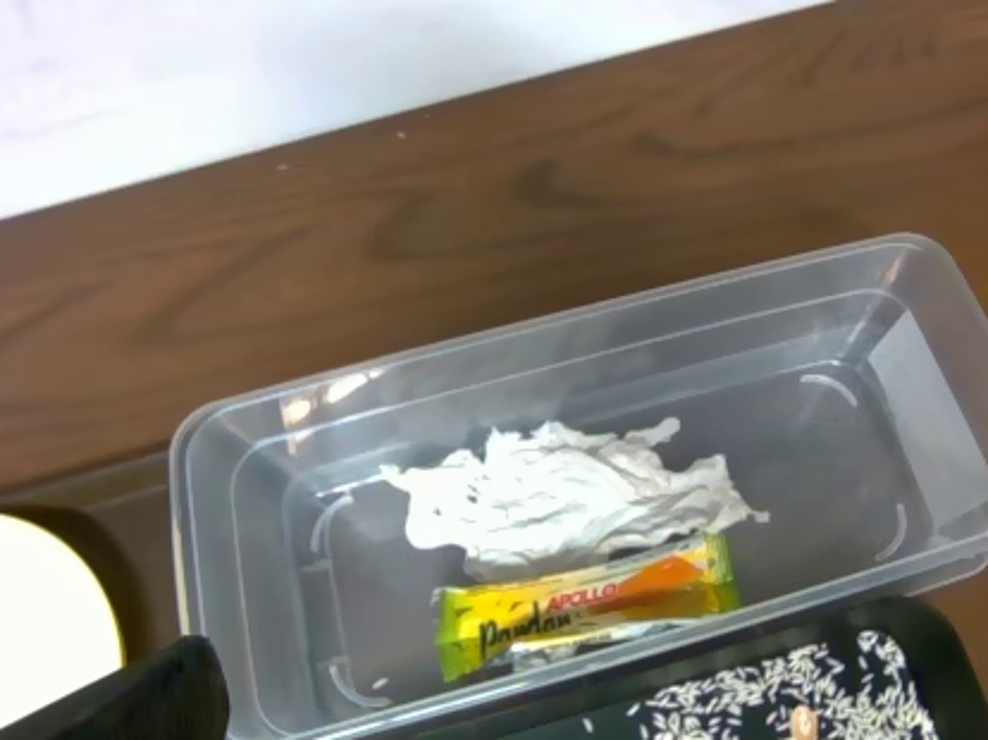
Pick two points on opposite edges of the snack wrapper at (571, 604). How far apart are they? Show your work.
Actual size ≈ 13.3 cm
Edges: (438, 636), (731, 567)
Apparent size = √((731 - 438)² + (636 - 567)²) = 301 px
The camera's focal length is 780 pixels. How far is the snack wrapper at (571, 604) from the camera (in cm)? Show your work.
Distance from the camera = focal length × actual size / apparent size = 780 × 13.3 / 301 = 34.5 cm
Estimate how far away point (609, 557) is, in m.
0.360
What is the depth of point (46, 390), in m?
0.412
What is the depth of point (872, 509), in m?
0.380
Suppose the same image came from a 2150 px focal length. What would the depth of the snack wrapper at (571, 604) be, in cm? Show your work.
Distance from the camera = focal length × actual size / apparent size = 2150 × 13.3 / 301 = 95.0 cm
